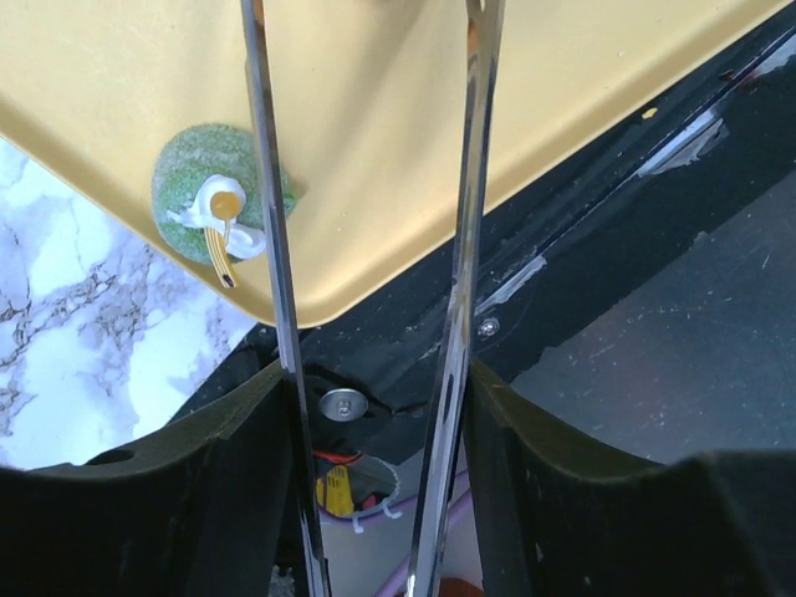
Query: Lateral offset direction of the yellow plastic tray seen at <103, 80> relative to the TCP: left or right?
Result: Should be left.
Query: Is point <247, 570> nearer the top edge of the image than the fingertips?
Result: No.
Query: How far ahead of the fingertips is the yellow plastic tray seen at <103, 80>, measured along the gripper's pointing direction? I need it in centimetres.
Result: Estimated 9.9cm.
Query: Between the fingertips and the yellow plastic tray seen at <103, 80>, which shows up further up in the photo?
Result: The yellow plastic tray seen at <103, 80> is further up in the photo.
